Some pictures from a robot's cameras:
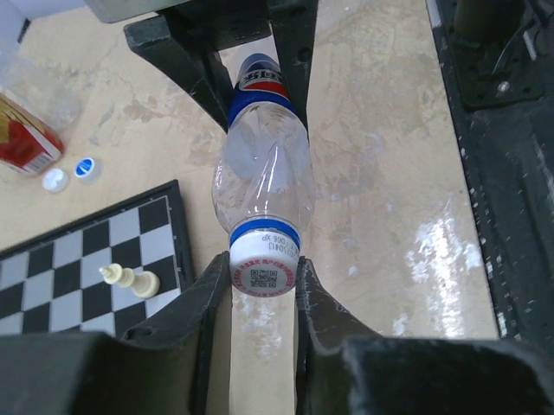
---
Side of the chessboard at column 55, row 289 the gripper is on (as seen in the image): right
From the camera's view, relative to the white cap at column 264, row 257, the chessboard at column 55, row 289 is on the left.
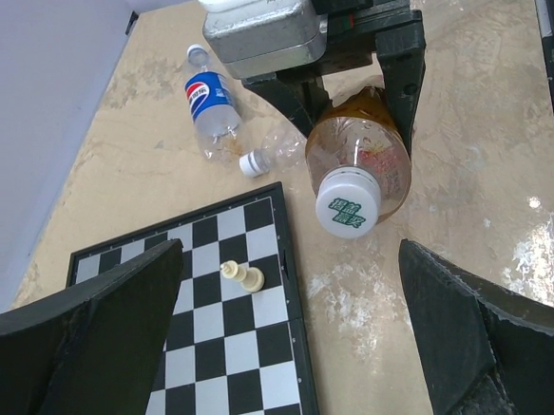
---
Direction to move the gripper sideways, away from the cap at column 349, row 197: left.
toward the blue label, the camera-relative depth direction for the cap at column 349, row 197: farther
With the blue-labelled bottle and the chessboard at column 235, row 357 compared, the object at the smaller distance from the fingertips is the chessboard.
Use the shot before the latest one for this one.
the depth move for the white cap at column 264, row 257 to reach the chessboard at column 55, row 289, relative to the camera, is farther
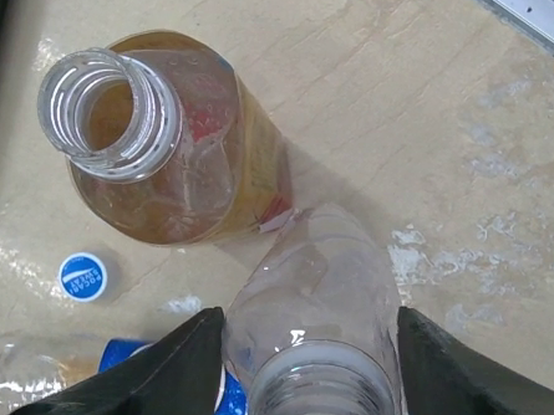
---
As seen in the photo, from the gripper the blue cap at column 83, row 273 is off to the left.
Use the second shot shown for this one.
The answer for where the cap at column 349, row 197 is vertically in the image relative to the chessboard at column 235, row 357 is up.
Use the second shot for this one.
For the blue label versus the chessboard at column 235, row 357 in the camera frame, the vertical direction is up.
